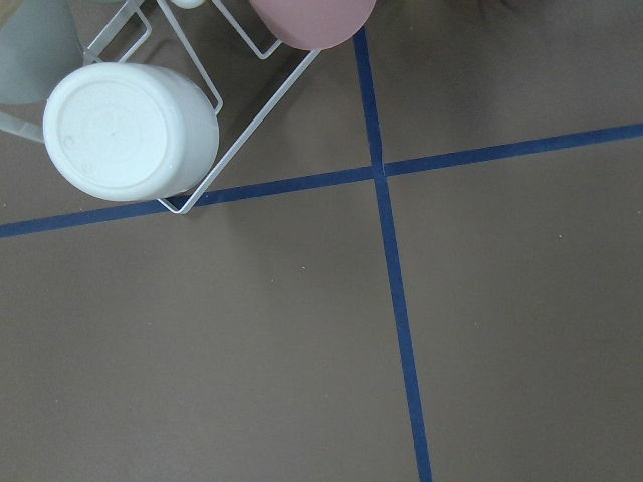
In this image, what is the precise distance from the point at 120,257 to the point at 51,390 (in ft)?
0.392

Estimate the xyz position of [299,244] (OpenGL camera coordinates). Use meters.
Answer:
(-0.017, -0.001, -0.355)

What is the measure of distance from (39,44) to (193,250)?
0.167 m

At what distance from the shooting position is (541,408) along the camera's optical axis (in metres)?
0.353

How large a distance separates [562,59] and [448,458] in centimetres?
31.0

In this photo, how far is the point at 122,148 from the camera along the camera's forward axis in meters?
0.194

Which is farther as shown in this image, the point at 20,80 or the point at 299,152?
the point at 299,152

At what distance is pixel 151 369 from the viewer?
36.3 centimetres

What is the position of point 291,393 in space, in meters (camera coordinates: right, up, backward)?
(-0.023, -0.115, -0.360)

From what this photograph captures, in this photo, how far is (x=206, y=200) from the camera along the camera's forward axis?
1.165 ft

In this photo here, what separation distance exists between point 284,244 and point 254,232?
0.97 inches

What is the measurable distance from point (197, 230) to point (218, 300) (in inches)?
2.21

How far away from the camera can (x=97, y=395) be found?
0.365m

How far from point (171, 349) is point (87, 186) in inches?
7.76

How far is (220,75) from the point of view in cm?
35.0

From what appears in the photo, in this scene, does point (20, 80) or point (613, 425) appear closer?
point (20, 80)

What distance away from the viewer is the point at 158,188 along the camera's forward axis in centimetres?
20.3

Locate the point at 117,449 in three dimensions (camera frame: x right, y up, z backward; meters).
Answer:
(-0.161, -0.162, -0.367)

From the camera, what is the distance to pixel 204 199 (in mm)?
355

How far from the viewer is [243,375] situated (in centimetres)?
36.0

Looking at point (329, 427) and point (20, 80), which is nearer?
point (20, 80)
